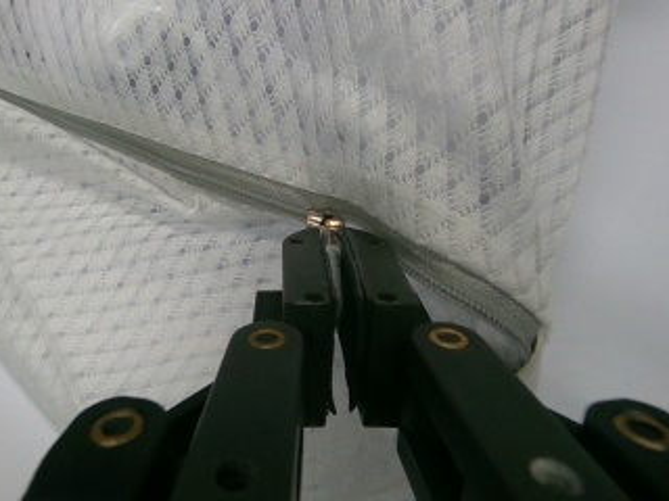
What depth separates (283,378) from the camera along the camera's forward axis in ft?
0.20

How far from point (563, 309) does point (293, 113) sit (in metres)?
0.11

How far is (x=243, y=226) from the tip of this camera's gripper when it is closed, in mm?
39

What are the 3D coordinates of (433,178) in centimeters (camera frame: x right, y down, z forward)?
(2.6, -1.9, 12.2)

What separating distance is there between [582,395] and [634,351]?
0.89 inches

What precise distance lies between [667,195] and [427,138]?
0.10m

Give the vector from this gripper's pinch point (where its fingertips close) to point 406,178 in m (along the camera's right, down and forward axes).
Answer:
(0.021, -0.025, 0.009)

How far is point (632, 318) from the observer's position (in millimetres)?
153

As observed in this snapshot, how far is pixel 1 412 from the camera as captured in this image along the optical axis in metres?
0.14

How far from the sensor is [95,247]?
14.2 cm

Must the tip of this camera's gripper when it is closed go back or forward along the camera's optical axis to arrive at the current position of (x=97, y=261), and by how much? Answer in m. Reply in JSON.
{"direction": "forward", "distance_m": 0.027}

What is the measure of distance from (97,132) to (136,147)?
0.055 feet

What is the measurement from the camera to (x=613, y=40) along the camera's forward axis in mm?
191

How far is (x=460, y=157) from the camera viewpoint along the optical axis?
12.0 centimetres

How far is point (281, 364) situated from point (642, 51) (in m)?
0.20

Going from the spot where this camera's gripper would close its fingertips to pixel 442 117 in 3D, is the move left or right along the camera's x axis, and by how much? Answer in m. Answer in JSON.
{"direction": "right", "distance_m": 0.029}

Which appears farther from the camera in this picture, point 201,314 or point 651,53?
point 651,53

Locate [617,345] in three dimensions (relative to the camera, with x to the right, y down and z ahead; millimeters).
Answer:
(88, 30, 150)

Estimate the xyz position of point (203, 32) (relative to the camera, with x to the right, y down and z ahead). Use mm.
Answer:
(-36, -60, 121)

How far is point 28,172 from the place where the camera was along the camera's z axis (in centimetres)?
15.2

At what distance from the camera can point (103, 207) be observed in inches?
5.82

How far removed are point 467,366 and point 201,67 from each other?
105mm

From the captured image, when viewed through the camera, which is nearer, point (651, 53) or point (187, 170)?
point (187, 170)

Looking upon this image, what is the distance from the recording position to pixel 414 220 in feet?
0.35

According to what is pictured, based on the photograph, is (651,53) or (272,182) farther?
(651,53)
